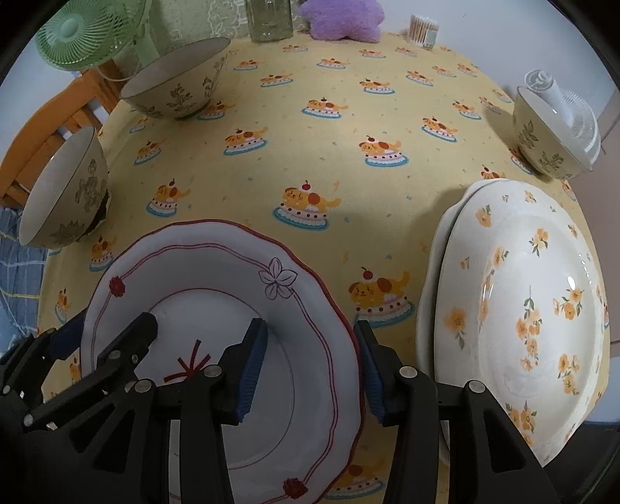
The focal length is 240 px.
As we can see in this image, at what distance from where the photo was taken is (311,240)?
0.15 metres

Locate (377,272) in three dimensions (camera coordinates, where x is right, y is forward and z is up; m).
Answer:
(0.041, 0.139, -0.004)

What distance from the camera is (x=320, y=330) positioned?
0.329 feet

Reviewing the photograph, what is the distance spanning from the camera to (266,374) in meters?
0.12

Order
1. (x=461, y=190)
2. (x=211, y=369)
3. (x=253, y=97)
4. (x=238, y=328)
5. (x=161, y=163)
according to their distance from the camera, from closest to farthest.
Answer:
(x=211, y=369) < (x=238, y=328) < (x=461, y=190) < (x=161, y=163) < (x=253, y=97)

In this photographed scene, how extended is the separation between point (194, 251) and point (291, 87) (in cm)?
21.0

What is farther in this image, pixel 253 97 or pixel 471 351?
pixel 253 97

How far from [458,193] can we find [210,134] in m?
0.22

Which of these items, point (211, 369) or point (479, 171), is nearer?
point (211, 369)

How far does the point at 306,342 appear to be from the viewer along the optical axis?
10.5cm

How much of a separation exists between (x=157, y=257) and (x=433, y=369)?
0.15 m

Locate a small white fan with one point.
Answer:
(573, 116)

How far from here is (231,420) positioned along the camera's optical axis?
0.199ft

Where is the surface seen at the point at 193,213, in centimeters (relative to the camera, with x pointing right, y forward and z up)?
(-8.5, 15.9, 3.8)

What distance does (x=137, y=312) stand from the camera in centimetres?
12.3

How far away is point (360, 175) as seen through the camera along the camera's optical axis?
16.2 centimetres

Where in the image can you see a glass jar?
[271,19]

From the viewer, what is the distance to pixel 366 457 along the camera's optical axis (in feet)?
0.34

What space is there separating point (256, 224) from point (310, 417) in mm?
119
